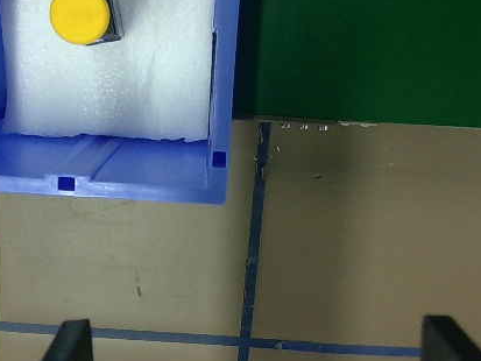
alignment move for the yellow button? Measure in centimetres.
left 9.8 centimetres; up 11.7 centimetres
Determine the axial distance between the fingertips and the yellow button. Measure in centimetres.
19.9 centimetres
